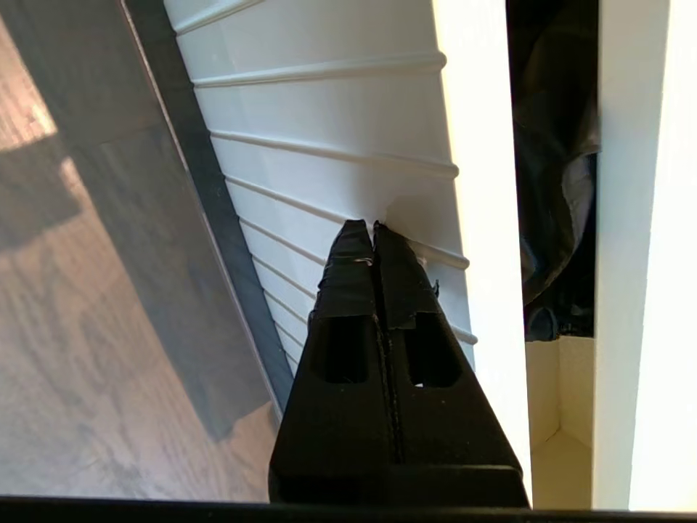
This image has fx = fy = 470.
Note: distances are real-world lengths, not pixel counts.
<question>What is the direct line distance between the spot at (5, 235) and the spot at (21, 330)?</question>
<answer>Approximately 91 millimeters</answer>
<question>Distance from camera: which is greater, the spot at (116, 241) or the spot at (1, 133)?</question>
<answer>The spot at (116, 241)</answer>
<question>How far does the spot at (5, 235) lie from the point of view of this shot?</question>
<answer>Approximately 396 millimeters</answer>
